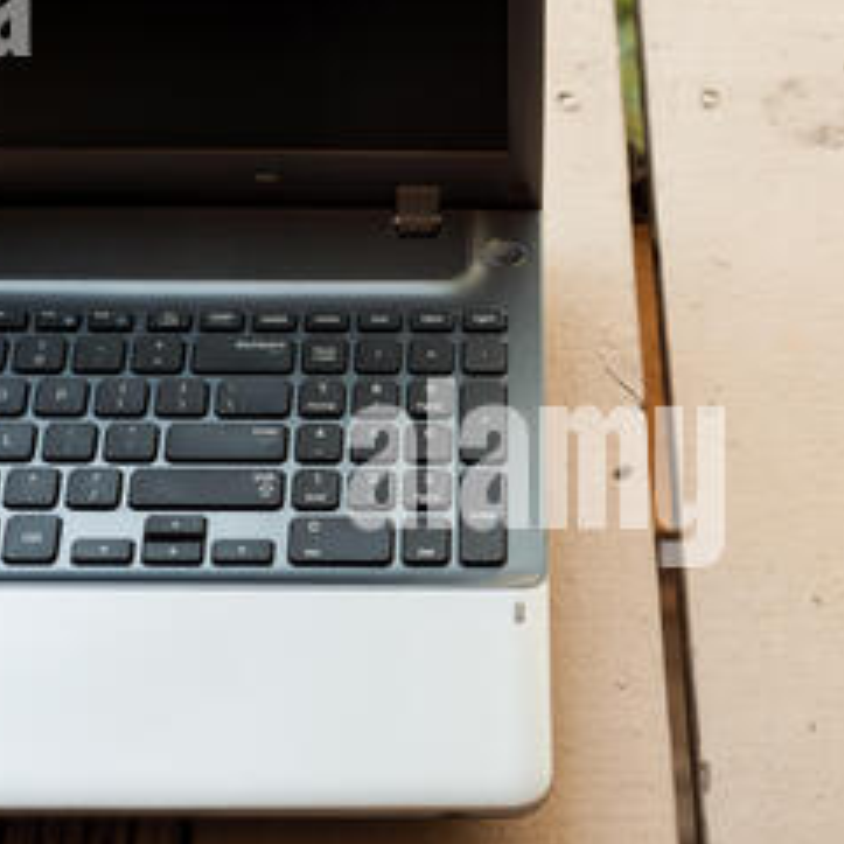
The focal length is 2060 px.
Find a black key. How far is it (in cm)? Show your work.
Pixel: (208, 488)
Edges: (131, 492), (281, 488)
Size in the image = sqrt((281 - 131)**2 + (492 - 488)**2) = 150 px
Actual size ~ 4.6 cm
Distance = focal length * actual size / size in the image = 2060 * 4.6 / 150 = 63.2 cm
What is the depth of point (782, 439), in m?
0.683
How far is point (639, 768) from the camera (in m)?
0.636
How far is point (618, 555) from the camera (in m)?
0.665
